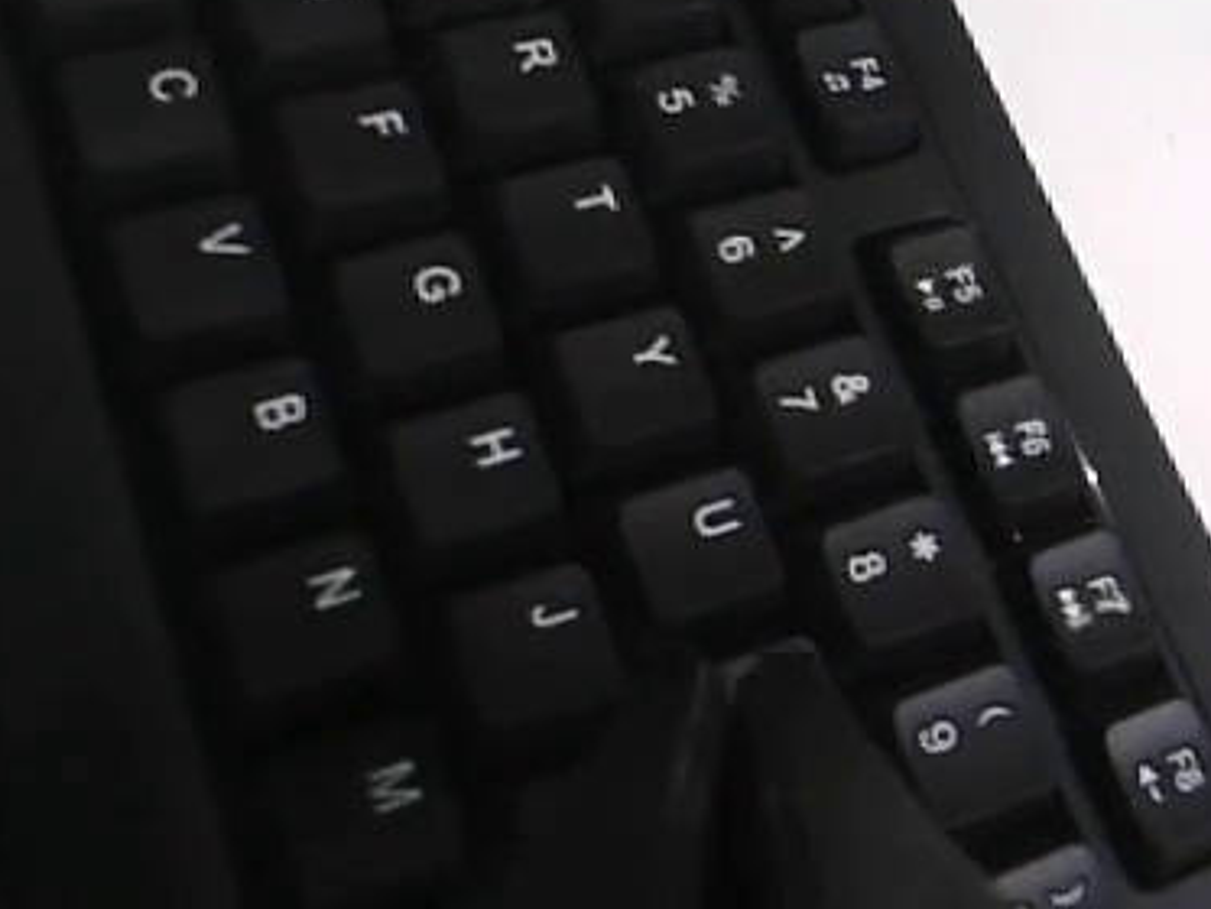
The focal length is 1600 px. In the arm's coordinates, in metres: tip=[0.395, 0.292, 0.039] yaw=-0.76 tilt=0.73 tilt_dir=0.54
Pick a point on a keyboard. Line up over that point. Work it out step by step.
Keyboard: pixel (362, 202)
Going straight down, the gripper lands at: (637, 878)
Offset right in the picture: about -0.030 m
Offset up in the picture: about 0.067 m
Picture right, in the arm's axes = (cos(yaw), sin(yaw)) = (cos(-0.76), sin(-0.76)) = (0.725, -0.689)
Picture up, in the arm's axes = (-sin(yaw), cos(yaw)) = (0.689, 0.725)
Move = offset right * picture right + offset up * picture up = -0.030 * (0.725, -0.689) + 0.067 * (0.689, 0.725) = (0.024, 0.069) m
Goal = tip + move = (0.395, 0.292) + (0.024, 0.069) = (0.419, 0.361) m
Distance to move = sqrt(0.024^2 + 0.069^2) = 0.073 m
Lined up before the move (within 0.02 m)? 0.073 >= 0.02, so no
